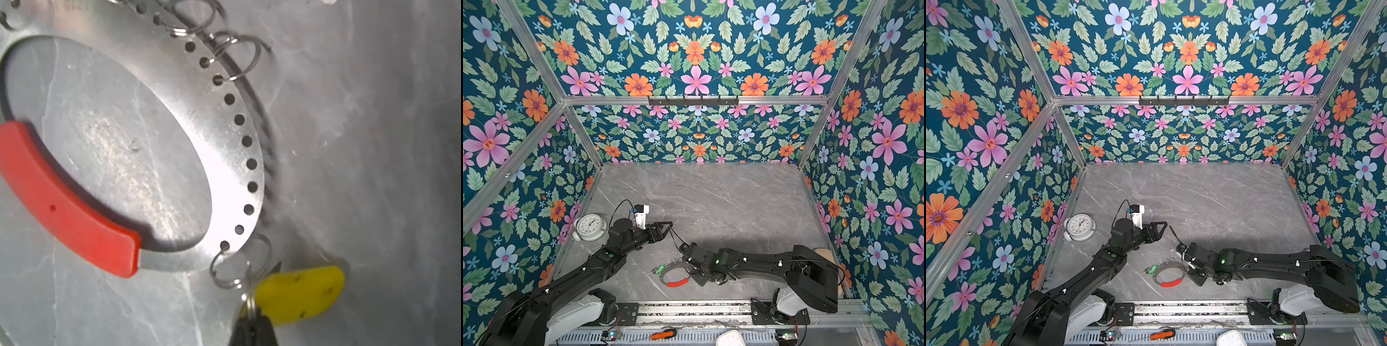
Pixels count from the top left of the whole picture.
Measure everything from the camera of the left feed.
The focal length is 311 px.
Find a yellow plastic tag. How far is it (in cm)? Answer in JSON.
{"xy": [303, 294], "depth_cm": 11.8}
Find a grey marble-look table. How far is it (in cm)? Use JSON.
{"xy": [460, 126], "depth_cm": 12.5}
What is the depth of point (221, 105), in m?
0.125
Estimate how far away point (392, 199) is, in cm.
12.6
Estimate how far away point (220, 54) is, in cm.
12.8
